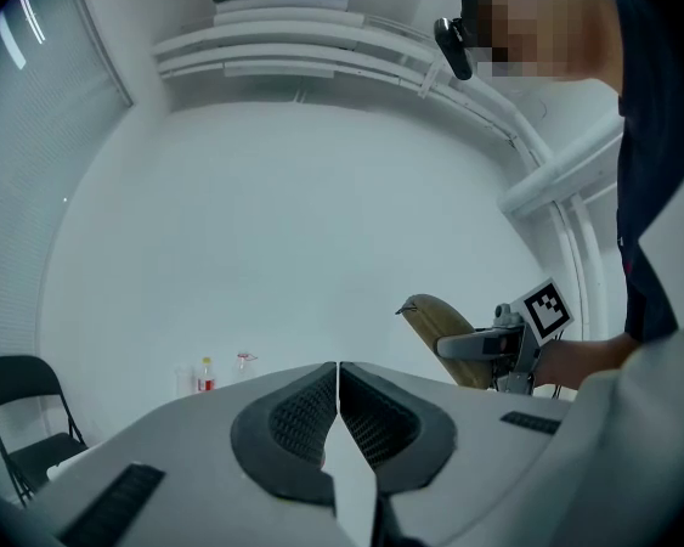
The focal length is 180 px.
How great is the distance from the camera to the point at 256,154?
0.868 meters

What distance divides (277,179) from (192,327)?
2.612 ft

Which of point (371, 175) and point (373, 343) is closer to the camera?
point (373, 343)

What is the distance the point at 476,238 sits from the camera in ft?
3.283

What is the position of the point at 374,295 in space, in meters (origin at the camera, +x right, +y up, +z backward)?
(0.142, -0.097, -0.782)

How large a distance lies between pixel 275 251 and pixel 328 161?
1.986 feet

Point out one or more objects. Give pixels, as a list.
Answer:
- case (430, 316)

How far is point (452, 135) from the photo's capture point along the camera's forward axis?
4.265 feet

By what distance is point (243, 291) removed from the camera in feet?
2.245

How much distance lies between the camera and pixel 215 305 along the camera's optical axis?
645 mm

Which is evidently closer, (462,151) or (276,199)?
(276,199)

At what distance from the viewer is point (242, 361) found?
1.833 ft

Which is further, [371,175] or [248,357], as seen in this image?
[371,175]

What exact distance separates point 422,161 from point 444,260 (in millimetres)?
724

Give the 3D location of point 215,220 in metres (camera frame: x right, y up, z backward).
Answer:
(-0.587, 0.247, -0.733)

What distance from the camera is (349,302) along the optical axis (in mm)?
755

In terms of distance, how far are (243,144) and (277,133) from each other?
0.221m

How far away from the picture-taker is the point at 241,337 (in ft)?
2.091
